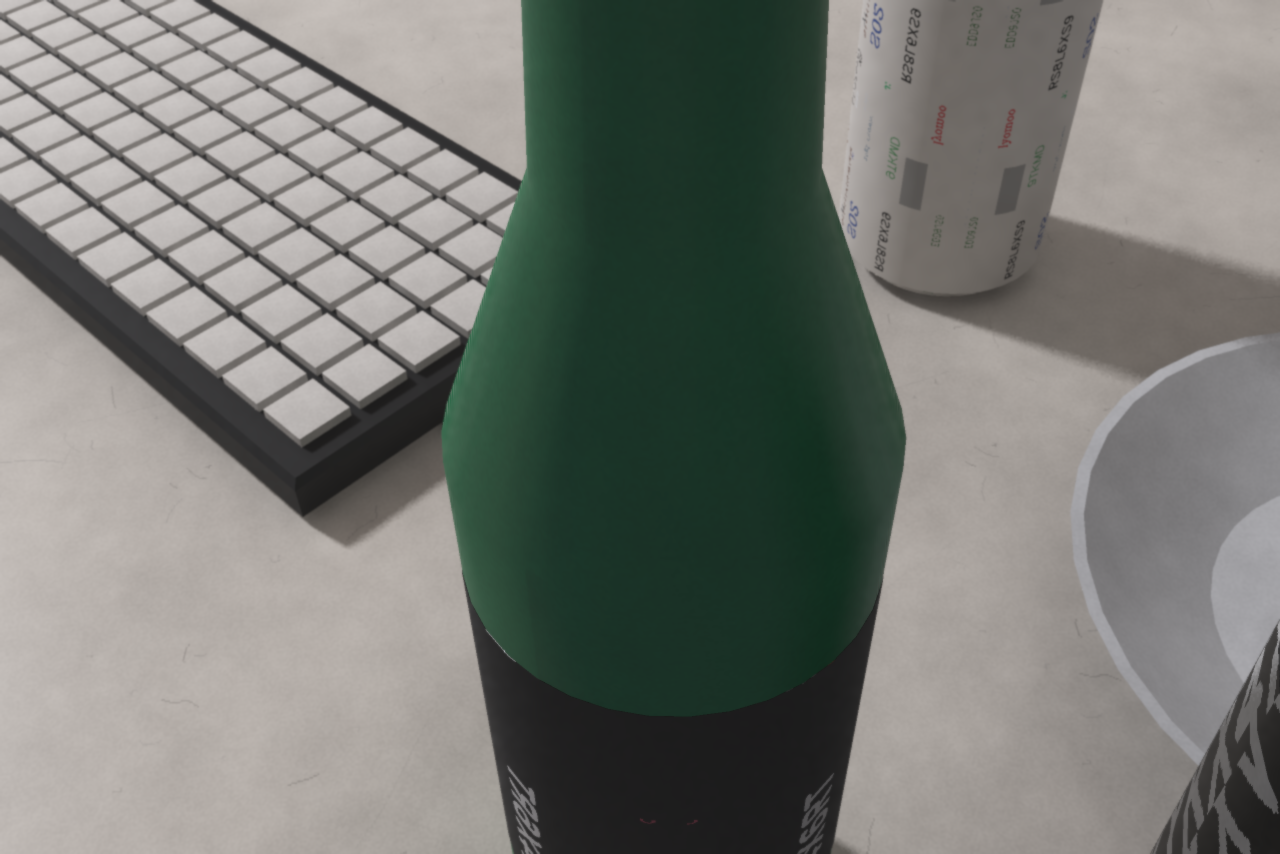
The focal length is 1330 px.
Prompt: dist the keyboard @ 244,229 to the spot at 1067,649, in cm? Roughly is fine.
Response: 26 cm.

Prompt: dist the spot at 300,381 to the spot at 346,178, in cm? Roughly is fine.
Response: 9 cm.

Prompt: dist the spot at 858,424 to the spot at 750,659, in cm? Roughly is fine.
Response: 3 cm.

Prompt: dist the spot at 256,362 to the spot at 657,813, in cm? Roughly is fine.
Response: 22 cm.

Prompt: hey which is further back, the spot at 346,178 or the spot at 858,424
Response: The spot at 346,178.

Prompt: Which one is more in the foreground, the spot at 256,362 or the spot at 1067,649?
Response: The spot at 1067,649.

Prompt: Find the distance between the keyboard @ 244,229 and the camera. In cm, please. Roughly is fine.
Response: 40 cm.

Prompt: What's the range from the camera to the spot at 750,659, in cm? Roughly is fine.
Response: 16 cm.

